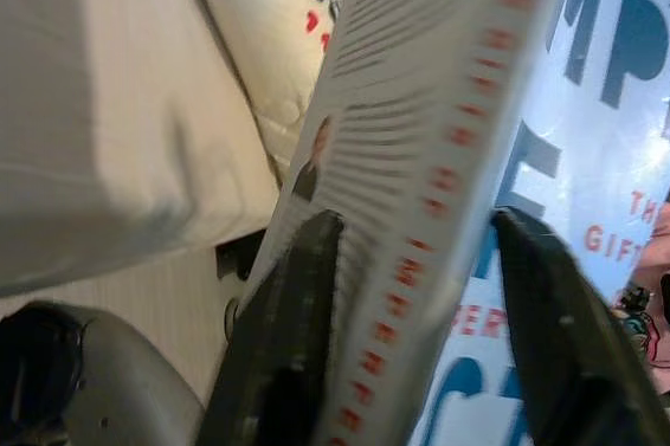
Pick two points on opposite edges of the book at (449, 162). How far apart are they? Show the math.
True size ≈ 13.0 cm
Opposite edges: (306, 119), (652, 223)
Size in the image = √((652 − 306)² + (223 − 119)²) = 361 px
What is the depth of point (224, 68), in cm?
45.6
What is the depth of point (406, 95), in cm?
12.6
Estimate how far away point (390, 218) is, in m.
0.11
